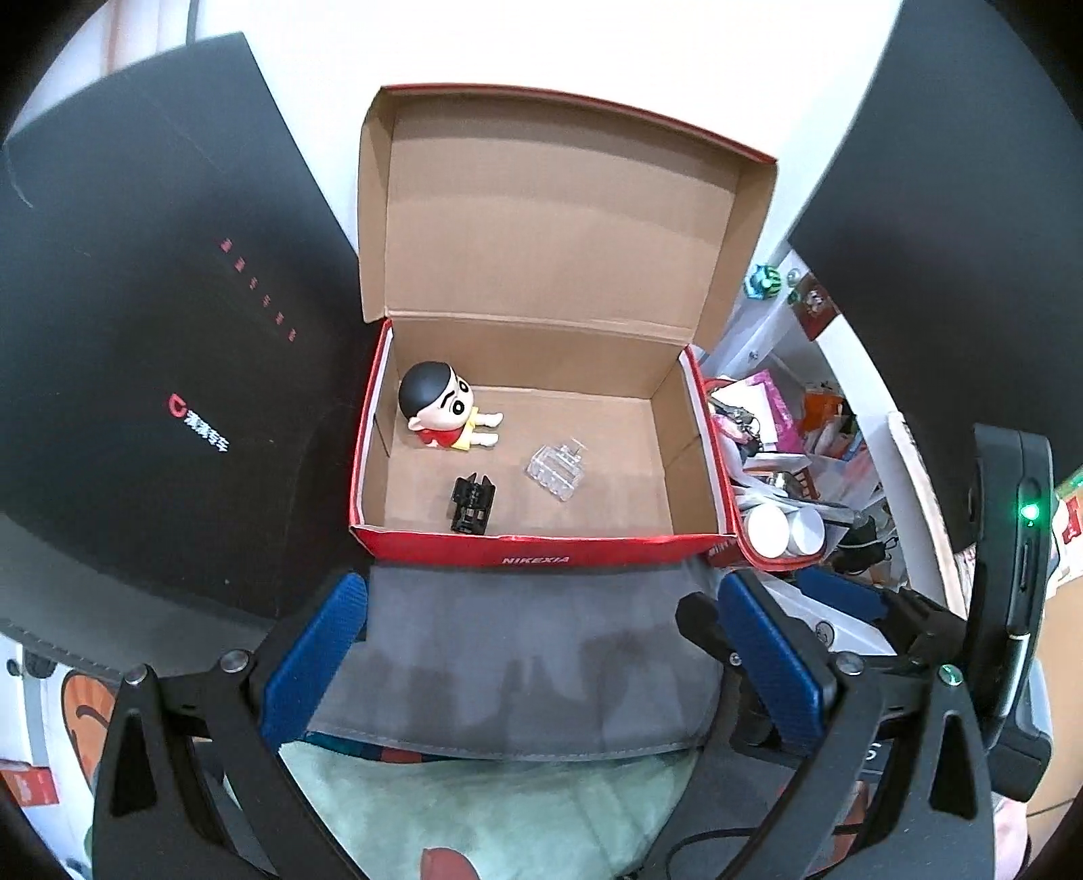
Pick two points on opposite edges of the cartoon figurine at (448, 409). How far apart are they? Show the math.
Actual size ~ 7.2 cm
Endpoints: (421, 439), (470, 387)
Size in the image = sqrt((470 - 421)**2 + (439 - 387)**2) = 71 px
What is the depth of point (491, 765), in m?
0.292
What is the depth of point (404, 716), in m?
0.288
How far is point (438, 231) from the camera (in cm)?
31.4
